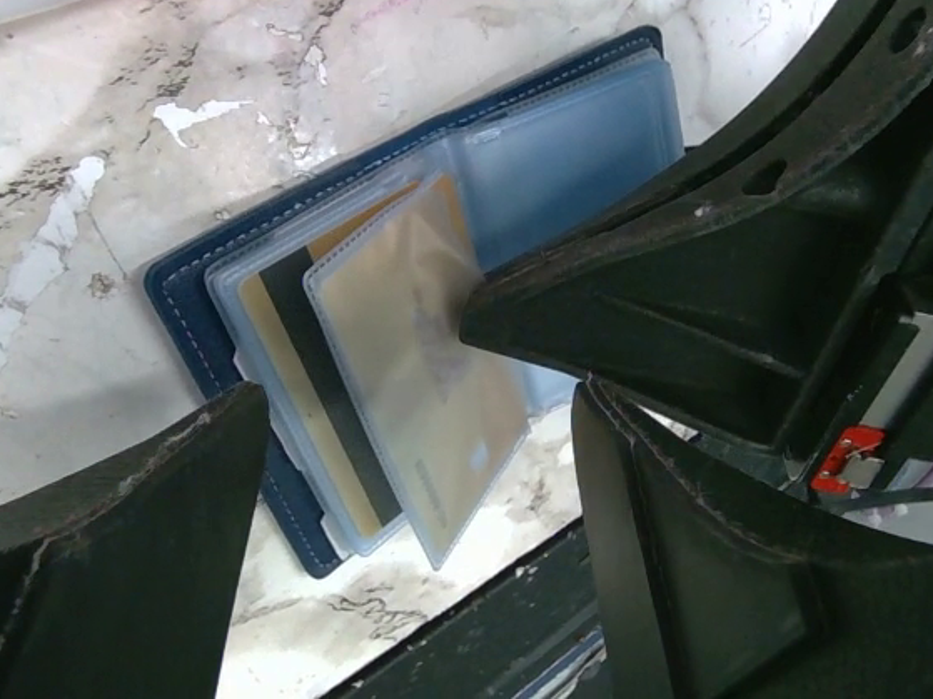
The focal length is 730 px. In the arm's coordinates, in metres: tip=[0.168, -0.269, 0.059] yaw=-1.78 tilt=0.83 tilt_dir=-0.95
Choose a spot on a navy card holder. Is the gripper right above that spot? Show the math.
Navy card holder: at (181, 307)
Spot straight below the gripper: (372, 369)
Gap right in the image ≈ -0.035 m
Gap up in the image ≈ 0.016 m
Image right, in the arm's axes = (cos(yaw), sin(yaw)) = (cos(-1.78), sin(-1.78)) = (-0.208, -0.978)
Image up, in the arm's axes = (-sin(yaw), cos(yaw)) = (0.978, -0.208)
Move = gap right × image right + gap up × image up = -0.035 × (-0.208, -0.978) + 0.016 × (0.978, -0.208) = (0.023, 0.031) m
New position = tip + move = (0.168, -0.269) + (0.023, 0.031) = (0.191, -0.238) m
Length of the move = √(0.023² + 0.031²) = 0.039 m
Lined up (within 0.02 m)? 0.039 ≥ 0.02, so no
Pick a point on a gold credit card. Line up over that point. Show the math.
Gold credit card: at (411, 357)
Spot straight below the gripper: (372, 369)
Gap right in the image ≈ 0.013 m
Gap up in the image ≈ -0.001 m
Image right, in the arm's axes = (cos(yaw), sin(yaw)) = (cos(-1.78), sin(-1.78)) = (-0.208, -0.978)
Image up, in the arm's axes = (-sin(yaw), cos(yaw)) = (0.978, -0.208)
Move = gap right × image right + gap up × image up = 0.013 × (-0.208, -0.978) + (-0.001) × (0.978, -0.208) = (-0.004, -0.013) m
New position = tip + move = (0.168, -0.269) + (-0.004, -0.013) = (0.164, -0.282) m
Length of the move = √((-0.004)² + (-0.013)²) = 0.014 m
Lined up before moving (within 0.02 m)? 0.014 < 0.02, so yes
